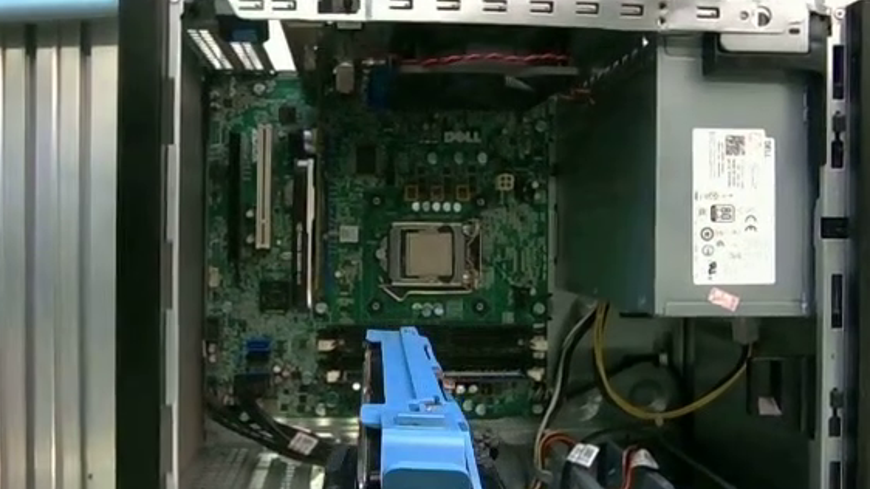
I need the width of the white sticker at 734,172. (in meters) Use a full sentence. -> The white sticker at 734,172 has a width of 0.042 meters.
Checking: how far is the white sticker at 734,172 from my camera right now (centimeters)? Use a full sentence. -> From the viewpoint of this photo, the white sticker at 734,172 is 30.4 centimeters away.
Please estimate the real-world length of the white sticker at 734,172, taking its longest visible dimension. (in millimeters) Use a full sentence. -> The longest visible dimension of the white sticker at 734,172 is 77 millimeters.
